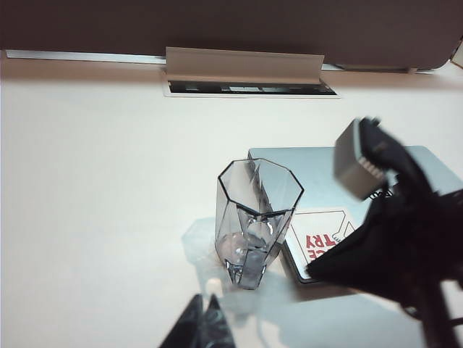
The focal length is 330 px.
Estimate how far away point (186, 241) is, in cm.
36.8
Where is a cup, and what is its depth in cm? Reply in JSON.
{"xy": [259, 192], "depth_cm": 35.1}
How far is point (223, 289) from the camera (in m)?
0.329
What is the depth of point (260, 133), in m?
0.568
